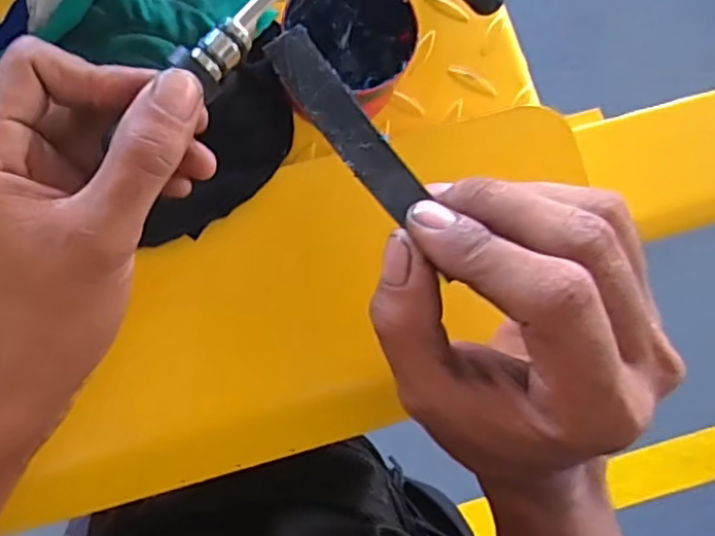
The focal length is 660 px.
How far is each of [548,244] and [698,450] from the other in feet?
5.547

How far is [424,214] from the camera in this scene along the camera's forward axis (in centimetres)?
21.5

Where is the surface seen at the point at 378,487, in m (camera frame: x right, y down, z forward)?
(0.013, 0.153, 0.469)

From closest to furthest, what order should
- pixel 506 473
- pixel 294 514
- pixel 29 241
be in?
pixel 29 241 → pixel 506 473 → pixel 294 514

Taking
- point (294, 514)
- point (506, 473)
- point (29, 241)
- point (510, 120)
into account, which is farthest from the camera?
point (294, 514)

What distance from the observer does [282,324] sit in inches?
13.39

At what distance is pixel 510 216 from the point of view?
8.36 inches

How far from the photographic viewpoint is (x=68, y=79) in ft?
0.739

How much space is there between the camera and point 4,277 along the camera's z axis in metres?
0.218

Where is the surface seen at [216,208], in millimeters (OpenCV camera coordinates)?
(-71, -30, 324)

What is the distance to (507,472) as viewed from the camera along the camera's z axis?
279mm

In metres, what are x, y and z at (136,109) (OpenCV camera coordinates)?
(-0.076, -0.055, 0.219)

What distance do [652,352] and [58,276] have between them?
19.5 centimetres

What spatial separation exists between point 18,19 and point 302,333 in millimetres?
220

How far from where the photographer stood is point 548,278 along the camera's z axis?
194 mm

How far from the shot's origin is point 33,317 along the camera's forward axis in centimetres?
22.0

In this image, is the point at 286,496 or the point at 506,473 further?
the point at 286,496

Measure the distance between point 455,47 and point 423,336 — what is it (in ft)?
0.699

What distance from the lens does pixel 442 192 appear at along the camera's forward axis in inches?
8.90

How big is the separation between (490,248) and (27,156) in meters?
0.164

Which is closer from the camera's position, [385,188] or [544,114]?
[385,188]

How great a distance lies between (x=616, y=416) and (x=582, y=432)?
0.44 inches

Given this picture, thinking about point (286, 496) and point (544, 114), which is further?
point (286, 496)
